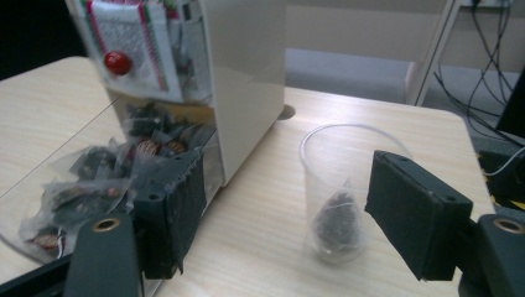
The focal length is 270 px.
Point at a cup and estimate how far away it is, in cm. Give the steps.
Location: (339, 145)
Opposite edges: (307, 244), (368, 125)
Span in pixels = sqrt((368 - 307)^2 + (244 - 125)^2) = 134 px
Actual span ≈ 10.9 cm
Distance = focal length * actual span / span in pixels = 270 * 10.9 / 134 = 22.0 cm
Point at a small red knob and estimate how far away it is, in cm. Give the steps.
Location: (117, 61)
Opposite edges: (109, 71), (126, 54)
Span in pixels = sqrt((126 - 109)^2 + (71 - 54)^2) = 24 px
Actual span ≈ 1.6 cm
Distance = focal length * actual span / span in pixels = 270 * 1.6 / 24 = 18.0 cm
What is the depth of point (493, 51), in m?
1.20
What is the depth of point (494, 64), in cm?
123.3
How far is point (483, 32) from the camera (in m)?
1.18
